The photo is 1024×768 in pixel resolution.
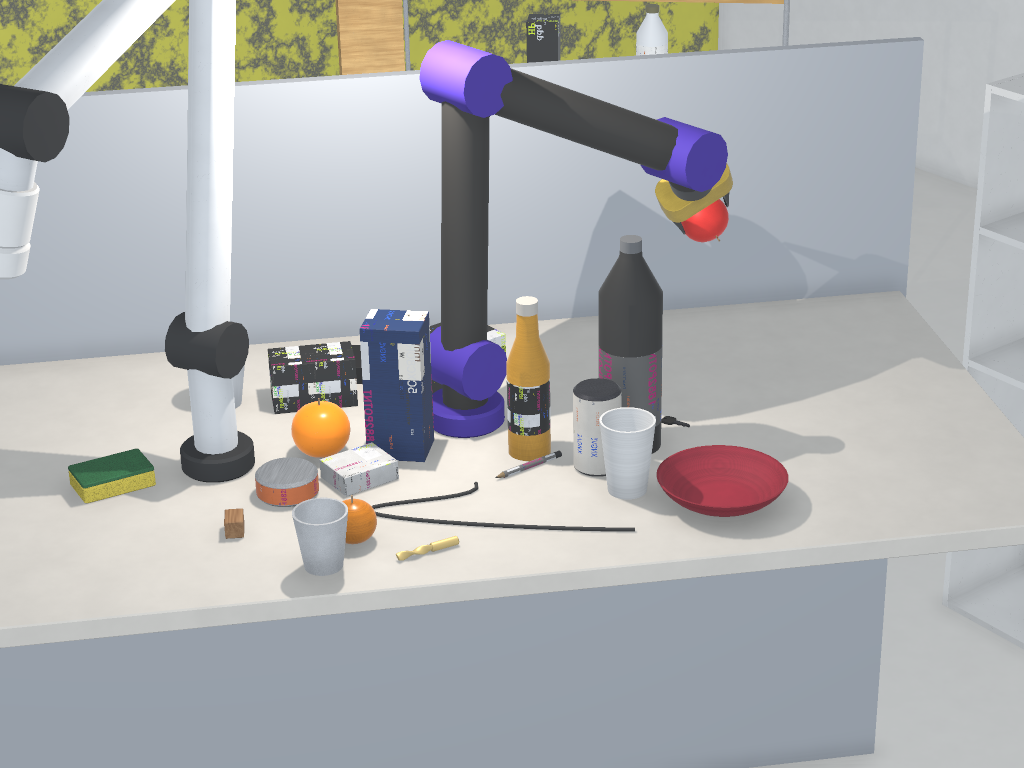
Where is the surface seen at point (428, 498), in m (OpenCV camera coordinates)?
(-0.112, 0.154, 2.718)

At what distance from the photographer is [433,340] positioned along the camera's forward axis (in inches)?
113.49

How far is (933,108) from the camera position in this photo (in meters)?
6.43

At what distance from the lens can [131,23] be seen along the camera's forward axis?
237.3 cm

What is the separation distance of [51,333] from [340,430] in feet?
1.94

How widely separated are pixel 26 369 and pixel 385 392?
67.0cm

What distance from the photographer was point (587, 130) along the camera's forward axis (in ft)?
9.08

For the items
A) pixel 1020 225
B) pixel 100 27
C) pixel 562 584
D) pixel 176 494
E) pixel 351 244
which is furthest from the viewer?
pixel 1020 225

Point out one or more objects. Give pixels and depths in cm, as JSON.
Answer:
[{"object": "can", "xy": [286, 481], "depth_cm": 270.6}]

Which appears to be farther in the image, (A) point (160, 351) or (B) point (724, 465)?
(A) point (160, 351)

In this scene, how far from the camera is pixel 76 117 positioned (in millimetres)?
2989

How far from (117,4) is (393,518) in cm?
75.8

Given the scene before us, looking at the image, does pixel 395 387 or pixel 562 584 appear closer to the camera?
pixel 562 584

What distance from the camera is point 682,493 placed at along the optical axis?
8.898ft

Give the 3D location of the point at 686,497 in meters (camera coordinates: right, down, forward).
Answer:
(0.234, 0.152, 2.707)

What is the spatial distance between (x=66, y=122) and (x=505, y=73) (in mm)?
681

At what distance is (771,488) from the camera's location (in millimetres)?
2702

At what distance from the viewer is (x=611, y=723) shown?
361.3 cm
